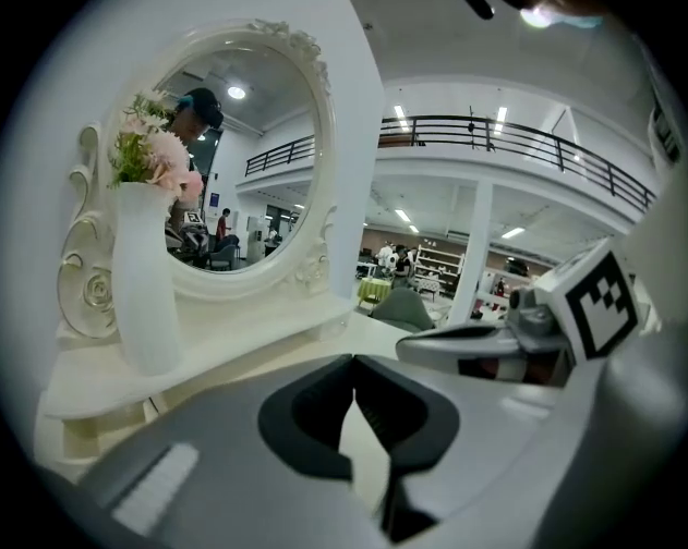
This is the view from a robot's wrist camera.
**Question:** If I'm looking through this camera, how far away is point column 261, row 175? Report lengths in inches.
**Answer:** 158.8 in

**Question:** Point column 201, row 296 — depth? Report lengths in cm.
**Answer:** 25.3 cm

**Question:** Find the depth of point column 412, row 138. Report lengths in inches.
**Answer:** 94.7 in

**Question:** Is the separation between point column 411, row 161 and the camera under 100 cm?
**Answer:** no

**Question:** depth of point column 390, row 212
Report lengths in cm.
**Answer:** 480.0 cm

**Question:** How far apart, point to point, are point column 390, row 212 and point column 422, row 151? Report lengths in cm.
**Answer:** 264.3 cm

